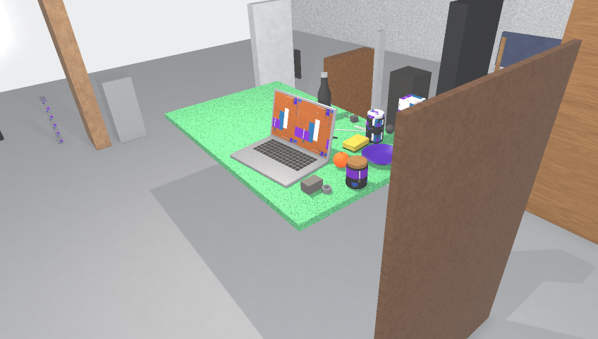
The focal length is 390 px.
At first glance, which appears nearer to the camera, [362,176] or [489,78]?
[489,78]

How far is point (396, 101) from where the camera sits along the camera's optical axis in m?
2.724

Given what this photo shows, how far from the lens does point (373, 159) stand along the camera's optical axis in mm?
1512

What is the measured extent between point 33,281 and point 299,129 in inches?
61.81

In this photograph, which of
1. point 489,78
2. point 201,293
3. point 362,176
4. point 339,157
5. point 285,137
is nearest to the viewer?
point 489,78

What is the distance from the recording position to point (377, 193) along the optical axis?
246.8 cm

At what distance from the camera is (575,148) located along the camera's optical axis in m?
1.929

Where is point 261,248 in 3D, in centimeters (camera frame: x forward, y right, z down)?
(208.8, -19.9, 42.3)

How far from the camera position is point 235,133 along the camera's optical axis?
1764 mm

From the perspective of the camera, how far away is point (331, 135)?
1.460m

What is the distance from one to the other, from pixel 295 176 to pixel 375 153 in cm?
35.6

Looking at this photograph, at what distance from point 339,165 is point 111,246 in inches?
56.94

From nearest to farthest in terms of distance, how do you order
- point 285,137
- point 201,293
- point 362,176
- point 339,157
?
point 362,176, point 339,157, point 285,137, point 201,293

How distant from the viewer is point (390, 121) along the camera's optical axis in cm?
284.0

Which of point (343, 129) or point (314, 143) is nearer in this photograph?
point (314, 143)

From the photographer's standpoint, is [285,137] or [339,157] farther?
[285,137]

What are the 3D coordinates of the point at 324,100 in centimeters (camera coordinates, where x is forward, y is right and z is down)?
(174.9, 11.3, -31.0)

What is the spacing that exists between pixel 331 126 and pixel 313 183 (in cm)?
25.1

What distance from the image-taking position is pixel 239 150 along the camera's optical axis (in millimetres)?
1598

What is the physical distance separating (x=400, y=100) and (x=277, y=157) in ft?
1.722

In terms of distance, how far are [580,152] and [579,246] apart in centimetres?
49.0

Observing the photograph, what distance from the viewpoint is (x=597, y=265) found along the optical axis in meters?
1.888

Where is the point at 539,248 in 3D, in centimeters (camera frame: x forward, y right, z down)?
(200.3, 124.3, 40.6)
